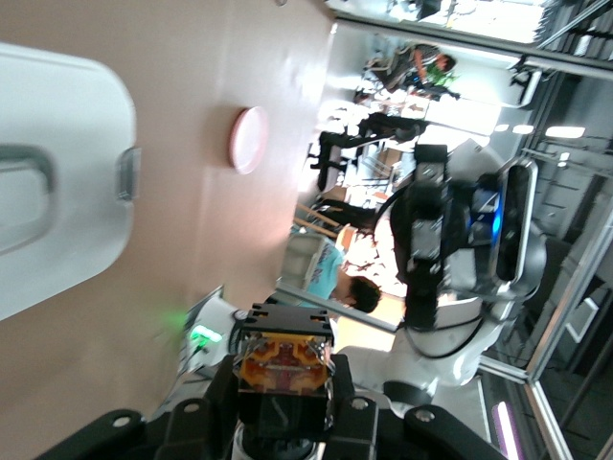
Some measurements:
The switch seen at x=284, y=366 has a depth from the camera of 126 mm.
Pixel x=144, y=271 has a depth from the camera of 753 mm.
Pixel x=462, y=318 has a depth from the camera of 625 mm.
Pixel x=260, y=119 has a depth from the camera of 1022 mm.
